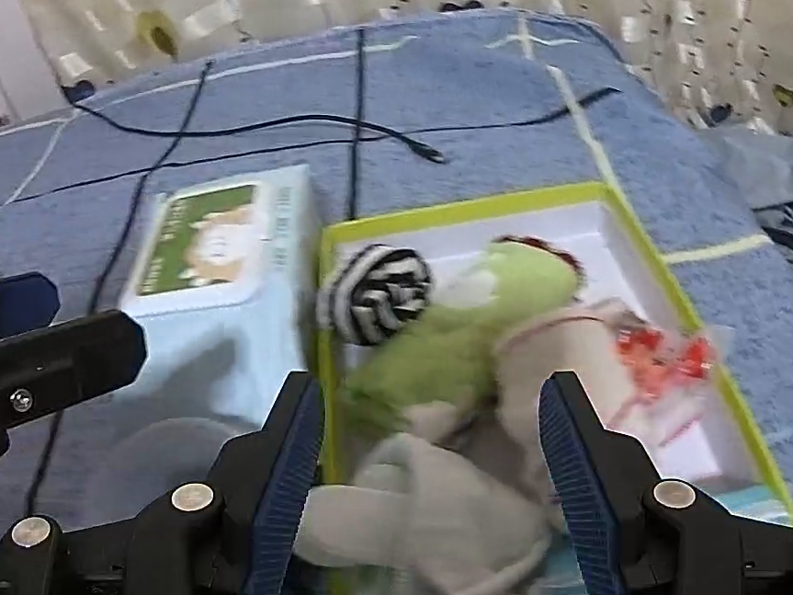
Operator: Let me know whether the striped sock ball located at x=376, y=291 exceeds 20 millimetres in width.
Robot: Yep.
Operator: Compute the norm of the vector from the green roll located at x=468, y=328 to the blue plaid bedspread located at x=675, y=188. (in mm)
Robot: 187 millimetres.
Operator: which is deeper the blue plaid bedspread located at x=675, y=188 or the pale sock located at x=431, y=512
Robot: The blue plaid bedspread.
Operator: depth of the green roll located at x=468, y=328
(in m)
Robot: 0.219 metres.
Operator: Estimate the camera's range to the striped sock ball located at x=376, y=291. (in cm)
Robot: 22.4 centimetres.
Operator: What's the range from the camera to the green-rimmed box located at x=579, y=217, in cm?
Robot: 30.1 centimetres.
